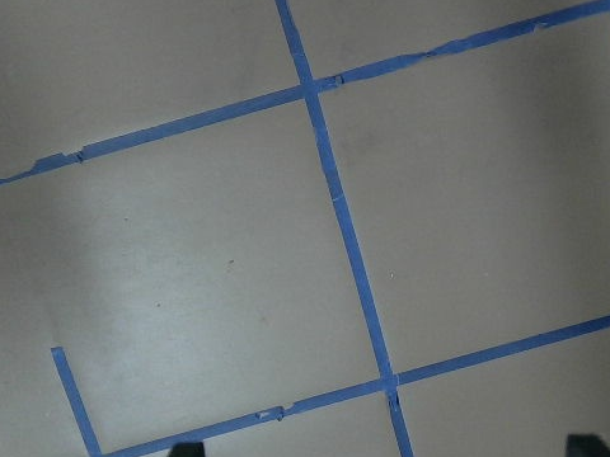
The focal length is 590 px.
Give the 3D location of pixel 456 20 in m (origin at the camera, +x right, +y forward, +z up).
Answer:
(0.112, 0.430, 0.154)

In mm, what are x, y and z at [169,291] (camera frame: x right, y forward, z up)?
(-105, 467, -49)

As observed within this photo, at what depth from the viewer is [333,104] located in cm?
44.2

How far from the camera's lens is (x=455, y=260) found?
1.498 feet

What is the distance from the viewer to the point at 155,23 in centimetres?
43.7

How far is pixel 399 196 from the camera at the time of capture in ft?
1.48

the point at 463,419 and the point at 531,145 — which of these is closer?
the point at 531,145

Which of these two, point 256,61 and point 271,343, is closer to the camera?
point 256,61

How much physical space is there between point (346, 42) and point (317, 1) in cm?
3.6

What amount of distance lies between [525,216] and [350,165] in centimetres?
14.3

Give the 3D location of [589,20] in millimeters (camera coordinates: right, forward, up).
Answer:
(212, 427, 155)

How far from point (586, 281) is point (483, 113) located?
158 mm

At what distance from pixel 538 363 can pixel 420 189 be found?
174 mm

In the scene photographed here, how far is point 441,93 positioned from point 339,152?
8.9cm

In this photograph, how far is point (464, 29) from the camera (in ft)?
1.41

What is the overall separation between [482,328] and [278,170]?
20.5cm

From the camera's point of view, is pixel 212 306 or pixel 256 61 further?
pixel 212 306

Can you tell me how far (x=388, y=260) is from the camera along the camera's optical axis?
458mm

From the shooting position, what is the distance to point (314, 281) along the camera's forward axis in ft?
1.52

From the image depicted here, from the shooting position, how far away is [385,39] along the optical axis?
0.43 metres

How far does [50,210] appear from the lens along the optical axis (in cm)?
46.0
